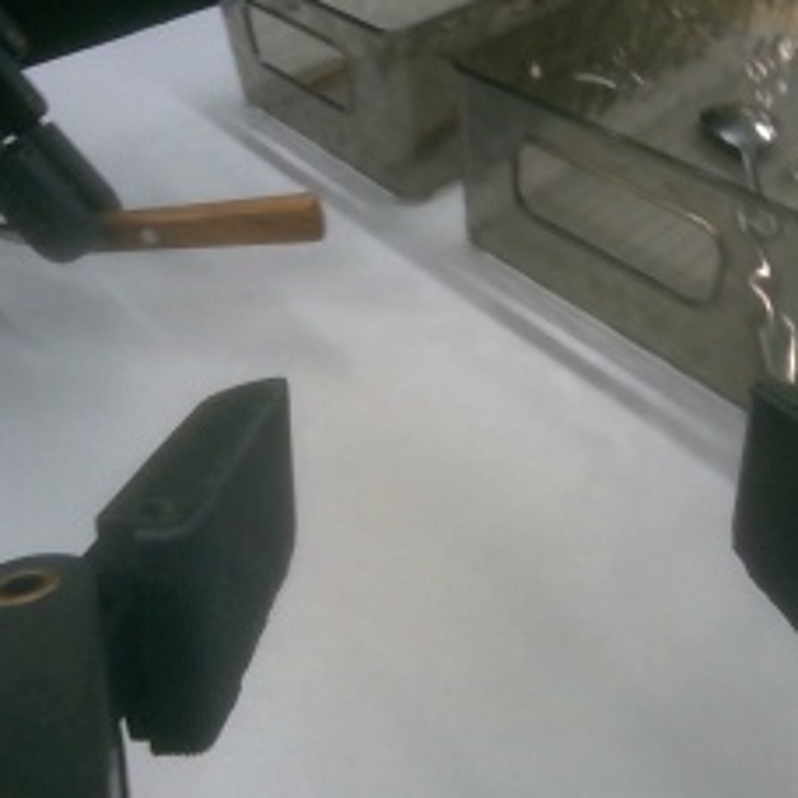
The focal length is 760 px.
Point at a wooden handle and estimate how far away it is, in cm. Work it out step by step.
Pixel: (250, 222)
Edge pixels: (111, 235), (320, 216)
Apparent span = √((320 - 111)² + (235 - 216)²) = 210 px
Real span ≈ 7.7 cm
Depth = focal length · real span / apparent span = 760 · 7.7 / 210 = 27.9 cm
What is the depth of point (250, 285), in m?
0.31
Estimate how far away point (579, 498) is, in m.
0.23
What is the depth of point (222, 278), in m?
0.31
